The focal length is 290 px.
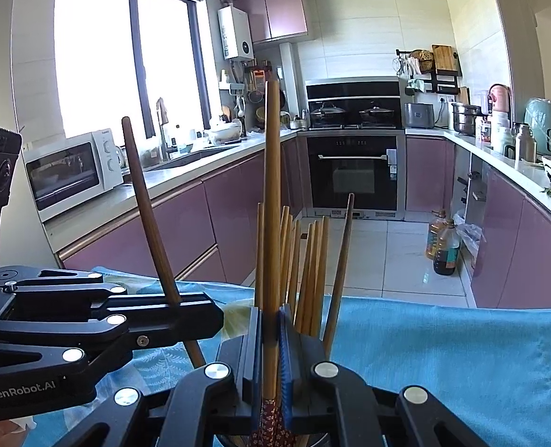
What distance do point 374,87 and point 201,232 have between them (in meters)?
2.149

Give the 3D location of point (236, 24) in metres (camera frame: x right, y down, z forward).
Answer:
(-0.336, -1.842, 2.191)

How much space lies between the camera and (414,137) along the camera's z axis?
2.070 m

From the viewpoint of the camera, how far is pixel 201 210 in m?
1.251

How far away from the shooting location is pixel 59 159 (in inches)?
30.44

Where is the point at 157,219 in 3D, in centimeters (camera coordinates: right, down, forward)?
(-42.7, -2.1, 99.4)

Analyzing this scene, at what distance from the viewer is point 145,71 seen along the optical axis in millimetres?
1666

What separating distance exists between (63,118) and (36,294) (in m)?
1.567

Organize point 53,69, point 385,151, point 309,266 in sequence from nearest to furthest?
point 309,266, point 53,69, point 385,151

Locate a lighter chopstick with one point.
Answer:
(273, 201)

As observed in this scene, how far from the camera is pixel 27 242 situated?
0.457m

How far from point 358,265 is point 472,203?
85.3 cm

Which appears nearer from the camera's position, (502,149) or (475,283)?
(502,149)

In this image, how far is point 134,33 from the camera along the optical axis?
1.493 m

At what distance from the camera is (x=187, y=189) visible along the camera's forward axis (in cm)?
115.8

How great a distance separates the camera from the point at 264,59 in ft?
8.926

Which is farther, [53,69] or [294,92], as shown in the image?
[294,92]

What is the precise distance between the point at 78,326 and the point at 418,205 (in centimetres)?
255.4
